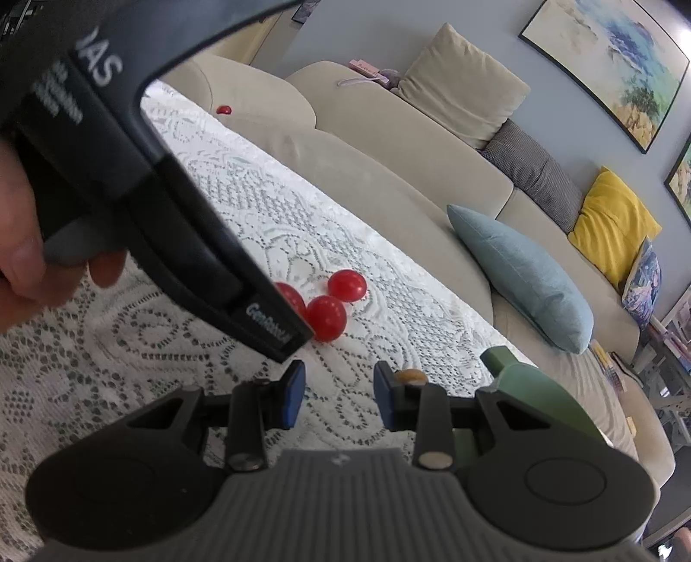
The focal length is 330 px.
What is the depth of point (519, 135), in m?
1.066
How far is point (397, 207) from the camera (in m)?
0.642
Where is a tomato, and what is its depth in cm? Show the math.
Pixel: (346, 283)
Edge pixels: (327, 285), (366, 285)
Span in pixels = 366 - 327 = 39 px
Real span: about 3.3 cm
Depth = focal length * real span / span in pixels = 330 * 3.3 / 39 = 27.9 cm
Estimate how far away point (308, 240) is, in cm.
33.2
